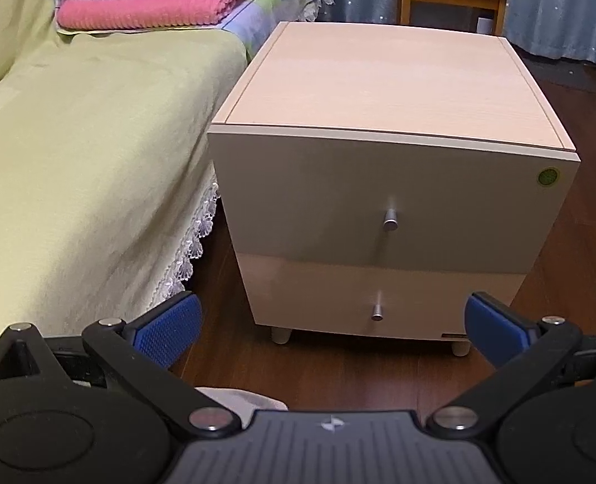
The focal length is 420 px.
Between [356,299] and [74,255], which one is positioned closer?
[74,255]

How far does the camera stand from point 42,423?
58mm

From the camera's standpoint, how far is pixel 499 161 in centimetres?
40.7

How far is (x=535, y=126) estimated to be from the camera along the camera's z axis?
42.6 cm

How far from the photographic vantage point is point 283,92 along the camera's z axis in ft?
1.619

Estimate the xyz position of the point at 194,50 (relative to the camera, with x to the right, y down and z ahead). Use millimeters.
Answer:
(-229, -402, 822)

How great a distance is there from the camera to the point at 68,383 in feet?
0.227

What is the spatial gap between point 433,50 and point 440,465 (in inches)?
25.15

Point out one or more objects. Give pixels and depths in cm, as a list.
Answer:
- sofa (28,148): 60.9 cm
- small two-drawer cabinet (390,192): 46.7 cm

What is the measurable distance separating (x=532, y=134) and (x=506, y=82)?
137mm

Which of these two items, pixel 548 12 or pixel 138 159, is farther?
pixel 548 12

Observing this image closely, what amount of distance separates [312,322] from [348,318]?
0.206 ft

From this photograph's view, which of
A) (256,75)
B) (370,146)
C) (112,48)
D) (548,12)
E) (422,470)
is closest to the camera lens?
(422,470)

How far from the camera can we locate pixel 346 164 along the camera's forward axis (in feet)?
1.473

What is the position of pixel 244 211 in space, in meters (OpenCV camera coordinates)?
(-0.067, -0.038, 0.529)

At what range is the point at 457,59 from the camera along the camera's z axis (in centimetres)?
55.5

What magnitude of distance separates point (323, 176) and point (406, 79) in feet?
0.596

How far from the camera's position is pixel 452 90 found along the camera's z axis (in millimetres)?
487
